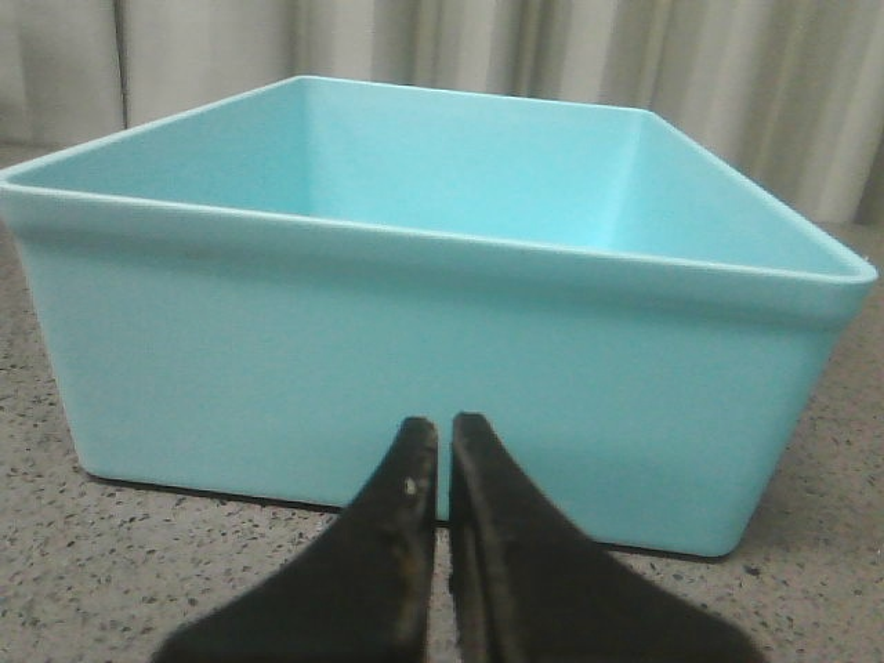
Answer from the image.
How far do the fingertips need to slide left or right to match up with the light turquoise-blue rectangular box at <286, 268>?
left 40 millimeters
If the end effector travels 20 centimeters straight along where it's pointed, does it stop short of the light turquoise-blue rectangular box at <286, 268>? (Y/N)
N
